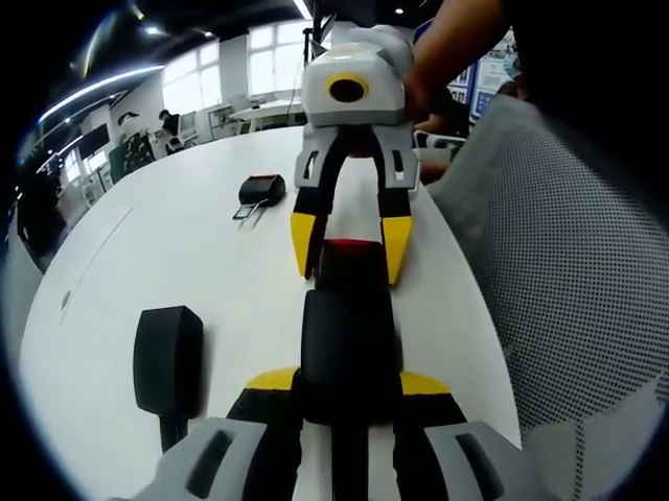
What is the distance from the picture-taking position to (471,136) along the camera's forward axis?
0.219 metres

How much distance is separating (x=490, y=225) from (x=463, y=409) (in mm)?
179

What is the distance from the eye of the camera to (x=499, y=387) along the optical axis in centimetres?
11.1

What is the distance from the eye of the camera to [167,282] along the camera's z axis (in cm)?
16.5

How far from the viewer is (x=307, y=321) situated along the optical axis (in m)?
0.115

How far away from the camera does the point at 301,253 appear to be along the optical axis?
167 millimetres

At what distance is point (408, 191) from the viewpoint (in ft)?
0.516

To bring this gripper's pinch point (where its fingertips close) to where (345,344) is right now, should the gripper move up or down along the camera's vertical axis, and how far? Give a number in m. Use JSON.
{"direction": "up", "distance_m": 0.020}

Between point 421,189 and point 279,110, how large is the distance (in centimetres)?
190.7

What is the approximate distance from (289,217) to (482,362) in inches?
8.90

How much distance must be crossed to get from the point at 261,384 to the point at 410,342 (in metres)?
0.098

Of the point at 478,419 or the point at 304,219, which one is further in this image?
the point at 304,219

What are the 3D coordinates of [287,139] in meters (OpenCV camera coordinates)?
(-0.137, -0.310, 0.462)

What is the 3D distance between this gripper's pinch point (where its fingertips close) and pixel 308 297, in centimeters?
4.8

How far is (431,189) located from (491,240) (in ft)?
0.448

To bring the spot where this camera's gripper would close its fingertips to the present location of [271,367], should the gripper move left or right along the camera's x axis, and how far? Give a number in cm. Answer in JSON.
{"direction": "left", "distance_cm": 5.0}

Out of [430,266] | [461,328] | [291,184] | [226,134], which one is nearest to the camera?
[461,328]

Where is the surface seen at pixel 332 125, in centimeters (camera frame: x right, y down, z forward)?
(-1.0, -12.1, 16.1)

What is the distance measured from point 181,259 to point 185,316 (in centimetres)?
10.4

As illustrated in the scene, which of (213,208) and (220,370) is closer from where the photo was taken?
(220,370)

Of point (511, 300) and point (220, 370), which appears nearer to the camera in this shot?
point (220, 370)

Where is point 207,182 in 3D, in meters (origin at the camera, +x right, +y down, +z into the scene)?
(-0.239, -0.148, 0.312)

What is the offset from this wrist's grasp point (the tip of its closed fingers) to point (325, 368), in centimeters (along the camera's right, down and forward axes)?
(-1.3, -0.9, -1.7)

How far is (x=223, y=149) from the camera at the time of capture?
453 millimetres

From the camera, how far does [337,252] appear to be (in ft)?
0.508

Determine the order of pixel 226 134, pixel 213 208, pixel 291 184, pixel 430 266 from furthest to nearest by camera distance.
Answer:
pixel 226 134
pixel 291 184
pixel 213 208
pixel 430 266

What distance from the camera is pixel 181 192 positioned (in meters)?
0.294
